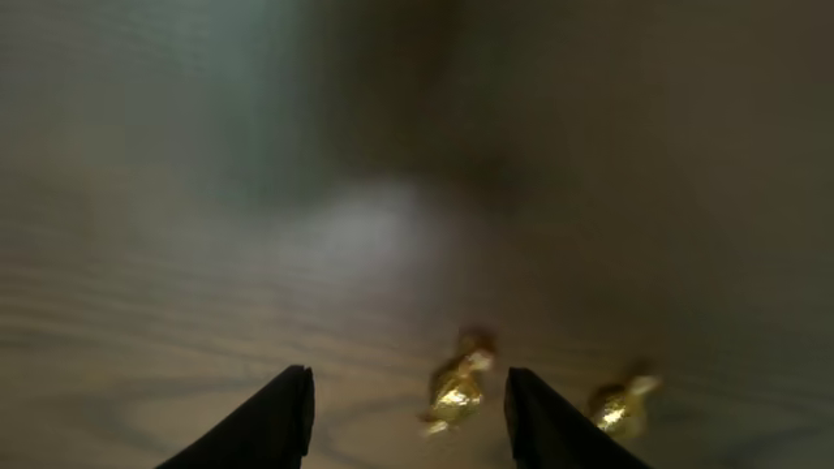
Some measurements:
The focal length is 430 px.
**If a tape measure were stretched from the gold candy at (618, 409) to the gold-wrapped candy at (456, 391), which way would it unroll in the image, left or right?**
left

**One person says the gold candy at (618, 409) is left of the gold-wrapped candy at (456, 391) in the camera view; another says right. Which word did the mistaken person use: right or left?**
left

